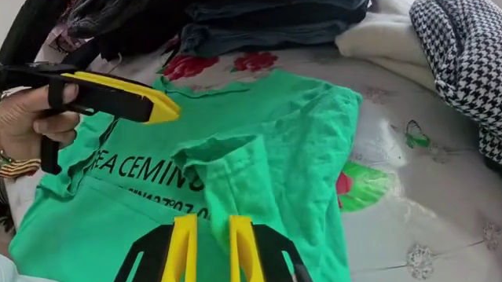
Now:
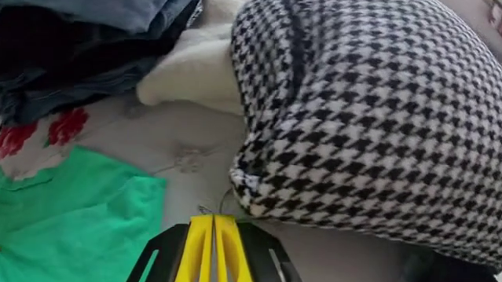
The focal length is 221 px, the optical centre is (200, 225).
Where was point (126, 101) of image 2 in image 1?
[315, 52]
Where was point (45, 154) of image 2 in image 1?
[234, 76]
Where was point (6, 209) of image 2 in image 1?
[186, 109]
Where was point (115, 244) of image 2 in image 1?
[330, 134]
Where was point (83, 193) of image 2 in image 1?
[293, 97]
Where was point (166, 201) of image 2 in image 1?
[367, 118]
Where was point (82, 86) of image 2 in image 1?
[275, 33]
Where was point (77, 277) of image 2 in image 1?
[286, 156]
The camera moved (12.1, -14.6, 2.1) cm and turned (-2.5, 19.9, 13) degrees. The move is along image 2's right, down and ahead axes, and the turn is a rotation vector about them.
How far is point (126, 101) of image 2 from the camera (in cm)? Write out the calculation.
Match in image 1: (315, 52)
Lens distortion: too large to triangulate
Estimated depth ≈ 27.3 cm
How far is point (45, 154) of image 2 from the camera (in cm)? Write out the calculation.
Match in image 1: (234, 76)
Lens distortion: too large to triangulate
Estimated depth ≈ 27.2 cm
